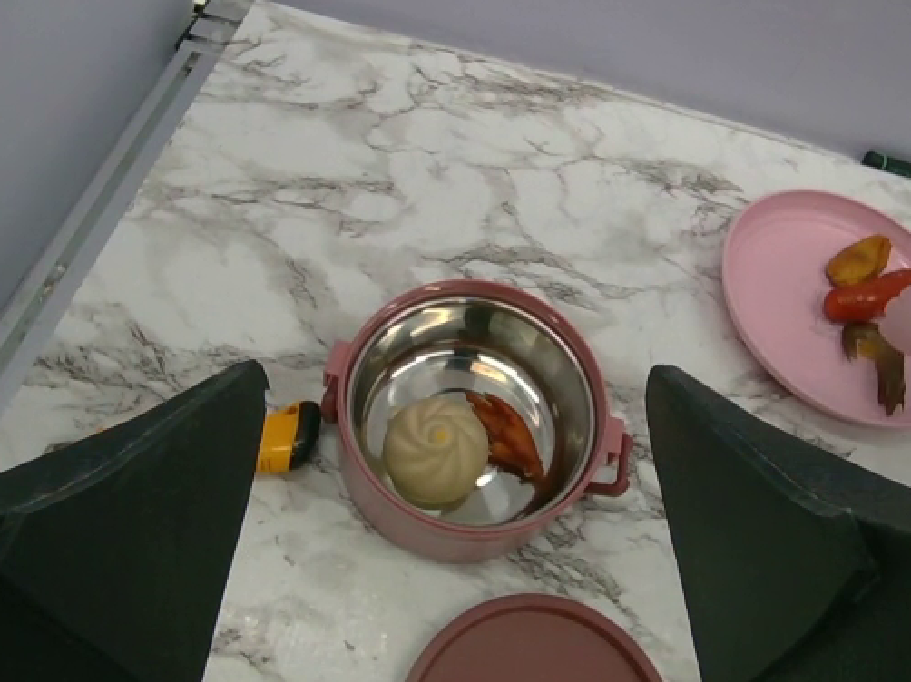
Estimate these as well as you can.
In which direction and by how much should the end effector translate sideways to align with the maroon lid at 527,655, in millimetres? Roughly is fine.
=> 28 millimetres to the right
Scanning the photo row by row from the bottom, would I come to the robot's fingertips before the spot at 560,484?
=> no
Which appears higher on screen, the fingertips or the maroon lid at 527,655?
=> the fingertips
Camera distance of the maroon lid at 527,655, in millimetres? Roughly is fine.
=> 369 millimetres
